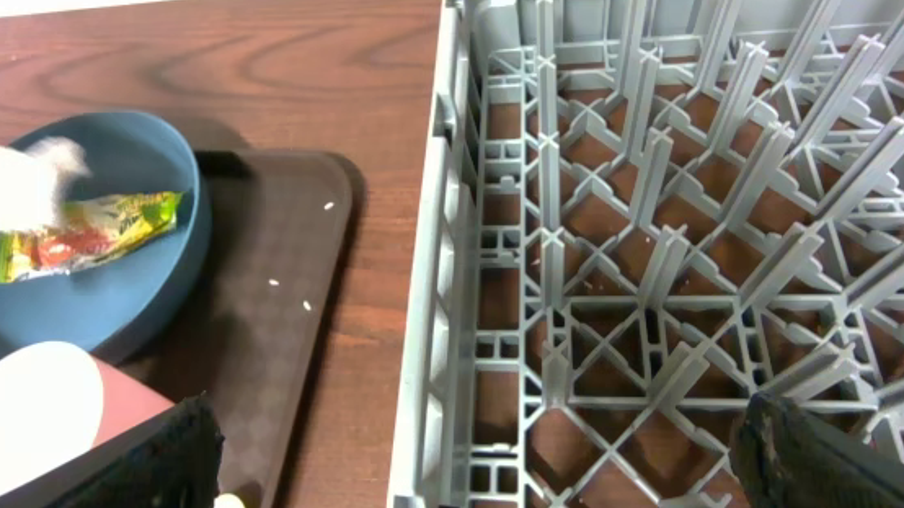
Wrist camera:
(1) In which direction, left or right, would the yellow-green wrapper travel across the frame if it were taken away from the middle?
Solution: Left.
(2) Right or left: which direction should I push the yellow-green wrapper to close its gap with the photo's centre line?
Solution: Right.
